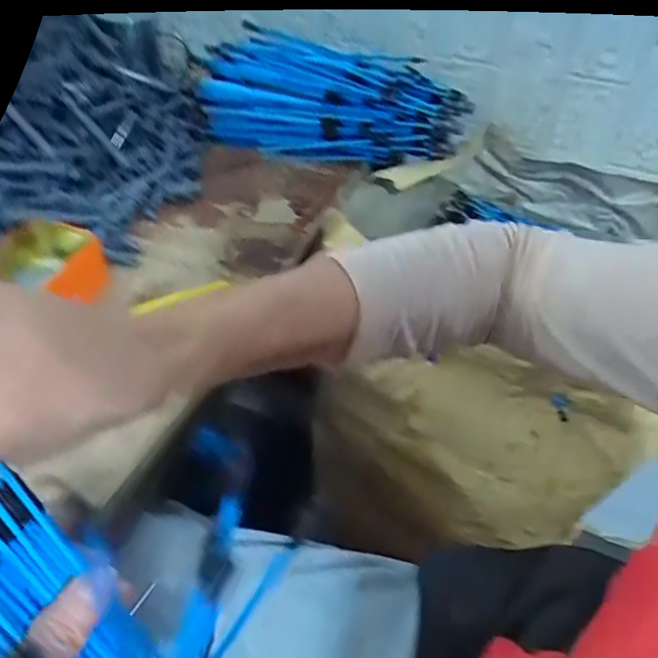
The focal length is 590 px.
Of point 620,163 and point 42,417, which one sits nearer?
point 42,417

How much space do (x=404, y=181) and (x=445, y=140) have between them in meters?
0.068

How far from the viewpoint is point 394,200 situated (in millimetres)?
652

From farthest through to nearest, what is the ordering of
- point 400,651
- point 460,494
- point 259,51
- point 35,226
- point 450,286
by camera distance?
point 259,51 > point 460,494 > point 35,226 > point 400,651 > point 450,286

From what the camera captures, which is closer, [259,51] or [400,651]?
[400,651]

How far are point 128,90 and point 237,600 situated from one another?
545mm

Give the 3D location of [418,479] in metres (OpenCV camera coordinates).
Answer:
(0.094, 0.158, 0.623)

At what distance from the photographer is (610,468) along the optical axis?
54.7cm

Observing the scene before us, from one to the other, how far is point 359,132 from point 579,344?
408 mm

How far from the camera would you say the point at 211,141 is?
2.310ft

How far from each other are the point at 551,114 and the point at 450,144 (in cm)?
10.5

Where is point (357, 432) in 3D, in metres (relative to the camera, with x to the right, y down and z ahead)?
(0.031, 0.113, 0.643)

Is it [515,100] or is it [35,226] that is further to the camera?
[515,100]

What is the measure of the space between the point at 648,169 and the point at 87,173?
601 millimetres

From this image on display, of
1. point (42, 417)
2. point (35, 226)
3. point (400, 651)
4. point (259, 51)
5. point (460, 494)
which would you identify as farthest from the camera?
point (259, 51)

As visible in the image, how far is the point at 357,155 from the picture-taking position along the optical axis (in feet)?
2.148

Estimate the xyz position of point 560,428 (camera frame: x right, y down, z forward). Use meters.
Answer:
(0.210, 0.091, 0.538)

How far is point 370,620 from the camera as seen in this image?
0.424 meters

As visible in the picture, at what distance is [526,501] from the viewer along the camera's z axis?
571 millimetres

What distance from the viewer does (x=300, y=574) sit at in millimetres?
443

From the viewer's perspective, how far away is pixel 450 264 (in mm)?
316

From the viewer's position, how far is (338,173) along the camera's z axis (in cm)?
64.9

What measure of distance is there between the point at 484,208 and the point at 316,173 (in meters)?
0.221
